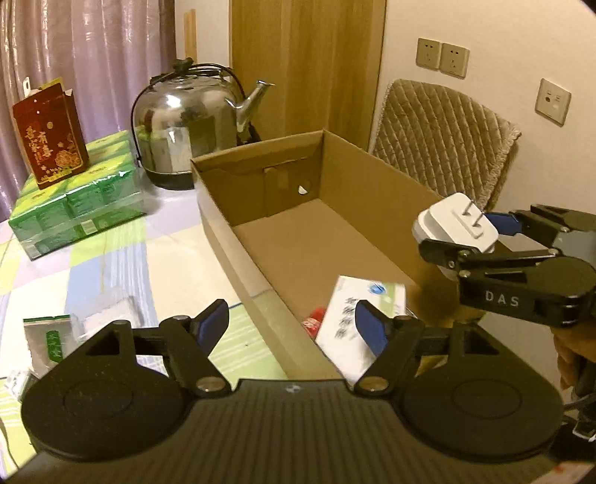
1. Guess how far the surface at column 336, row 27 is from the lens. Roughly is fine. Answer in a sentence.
That's 24 inches.
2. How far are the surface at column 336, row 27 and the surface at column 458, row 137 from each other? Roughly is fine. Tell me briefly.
Just about 17 inches.
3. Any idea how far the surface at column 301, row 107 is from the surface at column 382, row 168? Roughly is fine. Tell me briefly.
Around 19 inches.
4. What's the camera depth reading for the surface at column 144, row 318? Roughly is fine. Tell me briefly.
Approximately 12 inches.
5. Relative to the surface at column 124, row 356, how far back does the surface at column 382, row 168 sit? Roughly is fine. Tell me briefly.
Close to 10 inches.
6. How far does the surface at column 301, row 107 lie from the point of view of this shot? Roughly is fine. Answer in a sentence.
The surface at column 301, row 107 sits about 28 inches away.
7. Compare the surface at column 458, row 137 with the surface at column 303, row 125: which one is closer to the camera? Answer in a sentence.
The surface at column 458, row 137 sits closer.
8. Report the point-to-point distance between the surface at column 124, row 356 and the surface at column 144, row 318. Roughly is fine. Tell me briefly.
Around 11 inches, point to point.
